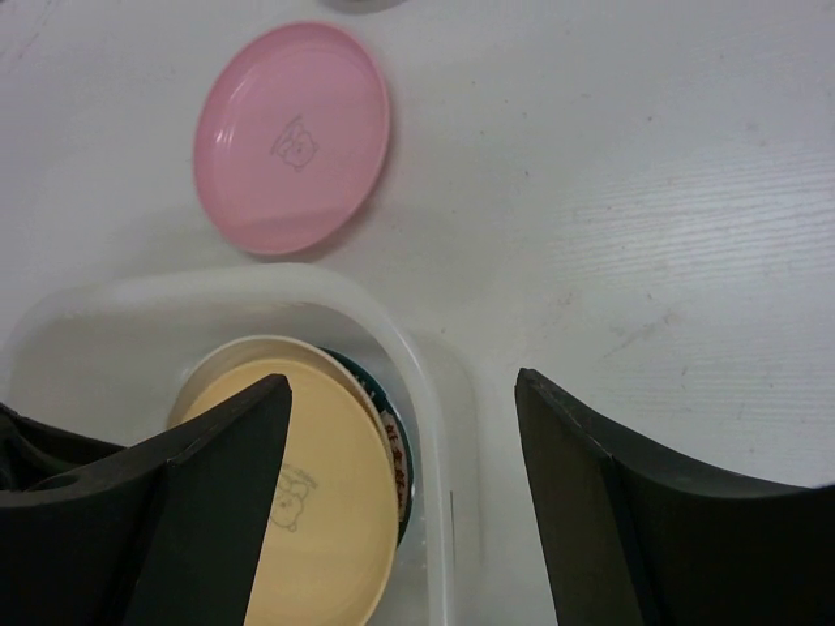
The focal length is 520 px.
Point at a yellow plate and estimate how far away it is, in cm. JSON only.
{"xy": [326, 561], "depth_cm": 35.7}
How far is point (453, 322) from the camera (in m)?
0.387
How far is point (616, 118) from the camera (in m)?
0.351
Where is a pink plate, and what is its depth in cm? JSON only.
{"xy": [291, 142], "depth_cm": 45.0}
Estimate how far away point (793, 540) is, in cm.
4.3
